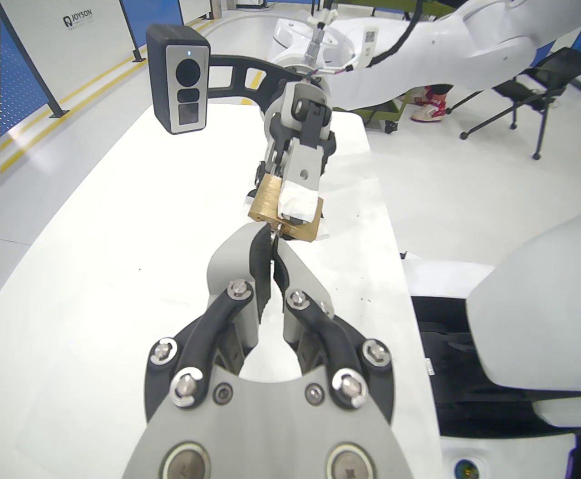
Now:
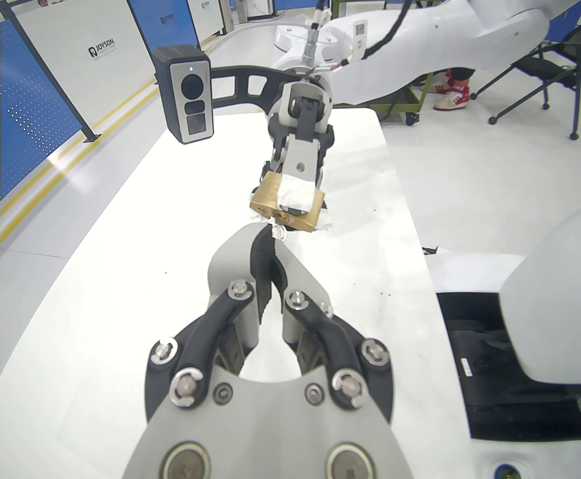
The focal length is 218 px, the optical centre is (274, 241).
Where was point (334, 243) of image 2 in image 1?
[318, 247]
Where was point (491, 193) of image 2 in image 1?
[457, 204]
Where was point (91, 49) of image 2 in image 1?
[65, 18]
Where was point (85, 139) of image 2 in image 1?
[51, 115]
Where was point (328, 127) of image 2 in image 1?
[330, 133]
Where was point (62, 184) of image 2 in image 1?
[23, 162]
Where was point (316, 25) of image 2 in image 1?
[322, 25]
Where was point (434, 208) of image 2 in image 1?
[405, 214]
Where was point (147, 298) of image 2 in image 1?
[118, 297]
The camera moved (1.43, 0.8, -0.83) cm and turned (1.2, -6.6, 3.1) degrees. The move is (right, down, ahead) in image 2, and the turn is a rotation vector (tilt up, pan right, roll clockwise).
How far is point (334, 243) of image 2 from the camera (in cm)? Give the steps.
Same point in image 1: (318, 247)
Lens distortion: small
Without the rotation = (318, 247) rotated by (-1.2, 6.6, -3.1) degrees = (345, 249)
Disparity in x = 345 - 334 = 11 px
Pixels from centre = 345 - 274 = 71 px
Depth = (focal length * move right - pixels from centre * move ahead) / disparity = (218 * 1.43 - 71 * (-0.83)) / 11 = (311.74 - (-58.93)) / 11 = 370.67 / 11 = 33.7 cm
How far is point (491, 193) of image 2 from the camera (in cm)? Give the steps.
Same point in image 1: (457, 204)
Lens distortion: too large to triangulate
Estimated depth ≈ 117.2 cm
